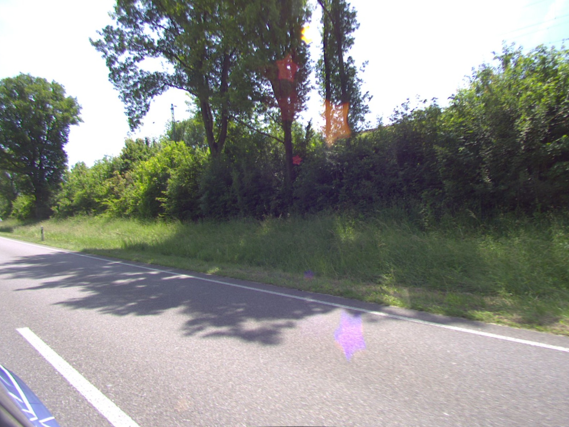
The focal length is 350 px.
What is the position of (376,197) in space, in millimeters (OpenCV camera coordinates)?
(3538, -604, 13402)

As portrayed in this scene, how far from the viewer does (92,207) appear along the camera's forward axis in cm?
3732

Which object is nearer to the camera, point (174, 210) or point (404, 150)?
point (404, 150)

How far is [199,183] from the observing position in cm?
2497

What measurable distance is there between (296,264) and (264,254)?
238cm

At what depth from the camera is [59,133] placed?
55084mm

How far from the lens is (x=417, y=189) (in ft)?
42.0

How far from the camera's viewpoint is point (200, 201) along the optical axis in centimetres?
2217

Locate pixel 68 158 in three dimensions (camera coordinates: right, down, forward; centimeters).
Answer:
(-3509, -876, 5933)

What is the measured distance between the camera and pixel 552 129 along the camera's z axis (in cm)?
984

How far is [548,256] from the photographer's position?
294 inches

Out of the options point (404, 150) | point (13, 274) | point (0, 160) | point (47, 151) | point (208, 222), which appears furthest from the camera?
point (47, 151)

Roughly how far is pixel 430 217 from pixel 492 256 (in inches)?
165

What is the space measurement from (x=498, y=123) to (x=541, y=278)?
17.2ft

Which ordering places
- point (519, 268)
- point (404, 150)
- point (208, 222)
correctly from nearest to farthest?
point (519, 268)
point (404, 150)
point (208, 222)

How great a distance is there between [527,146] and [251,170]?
49.5 feet

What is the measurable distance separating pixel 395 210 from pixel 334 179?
178 inches

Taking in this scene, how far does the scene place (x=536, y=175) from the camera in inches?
386

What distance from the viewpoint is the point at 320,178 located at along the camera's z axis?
1636 cm

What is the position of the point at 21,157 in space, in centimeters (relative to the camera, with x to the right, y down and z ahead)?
(-4062, -841, 5669)

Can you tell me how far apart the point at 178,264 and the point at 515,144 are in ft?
34.1

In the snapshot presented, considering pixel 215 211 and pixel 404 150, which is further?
pixel 215 211

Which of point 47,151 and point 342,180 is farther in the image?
point 47,151
